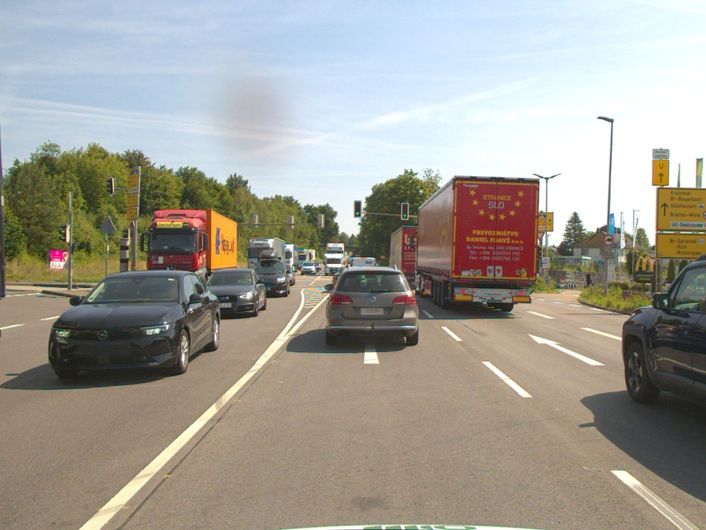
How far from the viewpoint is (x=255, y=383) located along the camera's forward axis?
9361mm

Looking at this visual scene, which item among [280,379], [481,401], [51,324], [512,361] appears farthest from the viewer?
[51,324]

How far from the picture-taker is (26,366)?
11839mm

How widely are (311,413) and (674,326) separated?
3.84m

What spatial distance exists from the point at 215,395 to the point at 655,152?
21.4 meters

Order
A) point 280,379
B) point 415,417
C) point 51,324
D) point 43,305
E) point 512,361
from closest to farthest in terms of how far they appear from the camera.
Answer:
1. point 415,417
2. point 280,379
3. point 512,361
4. point 51,324
5. point 43,305

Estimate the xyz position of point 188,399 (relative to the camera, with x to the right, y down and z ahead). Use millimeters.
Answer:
(-1925, 1493, 8441)

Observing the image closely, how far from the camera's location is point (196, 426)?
6.88m

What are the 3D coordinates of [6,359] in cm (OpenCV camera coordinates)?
(-605, 157, 1274)

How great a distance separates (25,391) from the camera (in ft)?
30.3

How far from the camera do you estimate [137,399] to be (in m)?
8.46

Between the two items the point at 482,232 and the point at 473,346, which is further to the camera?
the point at 482,232

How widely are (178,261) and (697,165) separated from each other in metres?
35.0

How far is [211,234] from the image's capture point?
115ft

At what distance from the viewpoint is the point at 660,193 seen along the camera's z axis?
25050 mm

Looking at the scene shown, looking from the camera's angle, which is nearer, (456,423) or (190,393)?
(456,423)

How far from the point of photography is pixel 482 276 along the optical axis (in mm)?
20861

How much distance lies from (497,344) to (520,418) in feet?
22.2

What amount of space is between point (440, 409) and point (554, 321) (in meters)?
13.1

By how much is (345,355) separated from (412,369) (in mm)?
1850

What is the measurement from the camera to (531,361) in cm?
1145

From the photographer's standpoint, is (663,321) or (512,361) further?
(512,361)

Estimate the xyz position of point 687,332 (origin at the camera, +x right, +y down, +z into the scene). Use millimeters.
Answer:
(3347, 643, 7012)
